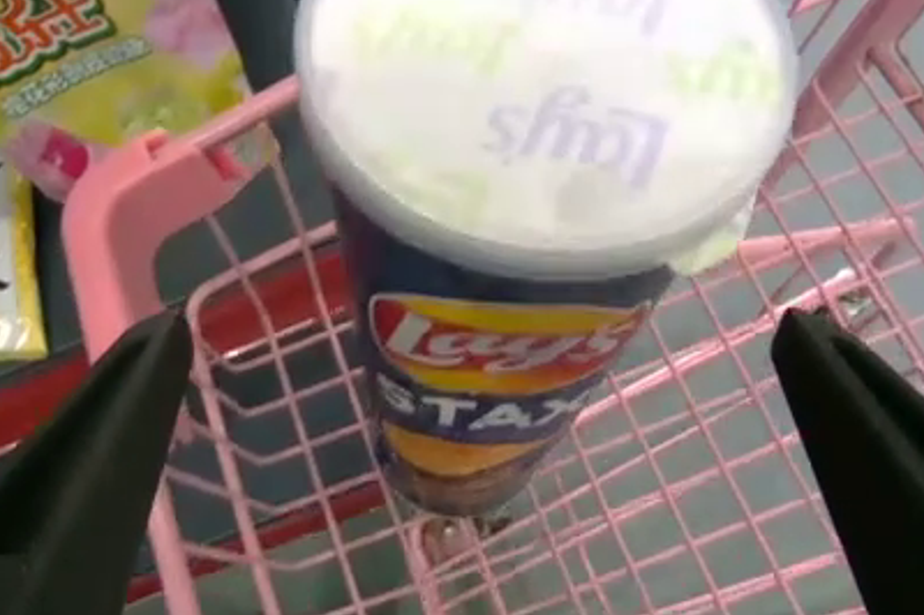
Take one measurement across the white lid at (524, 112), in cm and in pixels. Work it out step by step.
True size ≈ 5.9 cm
Edges: (303, 112), (791, 112)
Apparent size = 791 - 303 = 488 px
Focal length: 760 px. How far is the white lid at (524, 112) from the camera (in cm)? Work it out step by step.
Depth = focal length · true size / apparent size = 760 · 5.9 / 488 = 9.2 cm
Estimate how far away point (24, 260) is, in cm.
44.0
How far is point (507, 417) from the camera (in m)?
0.159
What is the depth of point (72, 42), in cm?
34.3
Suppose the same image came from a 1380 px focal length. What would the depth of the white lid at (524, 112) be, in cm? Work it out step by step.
Depth = focal length · true size / apparent size = 1380 · 5.9 / 488 = 16.7 cm
